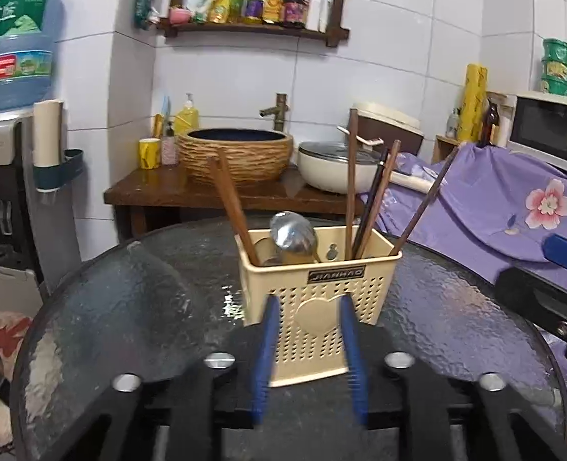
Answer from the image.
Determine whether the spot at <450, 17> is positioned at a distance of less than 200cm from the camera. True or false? True
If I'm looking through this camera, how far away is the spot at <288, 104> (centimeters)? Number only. 121.0
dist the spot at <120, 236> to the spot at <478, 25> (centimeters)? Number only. 183.0
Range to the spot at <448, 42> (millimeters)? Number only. 1104
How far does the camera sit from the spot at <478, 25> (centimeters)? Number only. 105.5
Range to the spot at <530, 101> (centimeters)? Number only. 78.3
